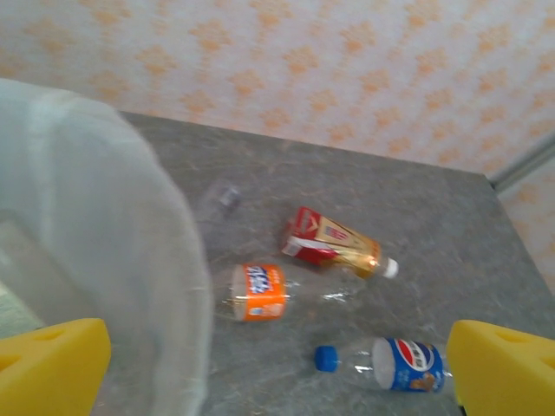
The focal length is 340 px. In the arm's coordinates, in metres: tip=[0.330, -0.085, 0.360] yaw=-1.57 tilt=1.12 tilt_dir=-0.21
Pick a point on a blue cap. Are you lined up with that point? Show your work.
Blue cap: at (326, 360)
Where the gripper would land if lowered vertically: below the picture
Gap right in the picture ≈ 0.184 m
Gap up in the picture ≈ 0.066 m
Picture right, in the arm's axes = (cos(yaw), sin(yaw)) = (cos(-1.57), sin(-1.57)) = (0.001, -1.000)
Picture up, in the arm's axes = (-sin(yaw), cos(yaw)) = (1.000, 0.001)
Move = gap right * picture right + gap up * picture up = 0.184 * (0.001, -1.000) + 0.066 * (1.000, 0.001) = (0.066, -0.184) m
Goal = tip + move = (0.330, -0.085) + (0.066, -0.184) = (0.396, -0.269) m
Length of the move = sqrt(0.066^2 + (-0.184)^2) = 0.195 m
Lined up (within 0.02 m)? 0.195 >= 0.02, so no
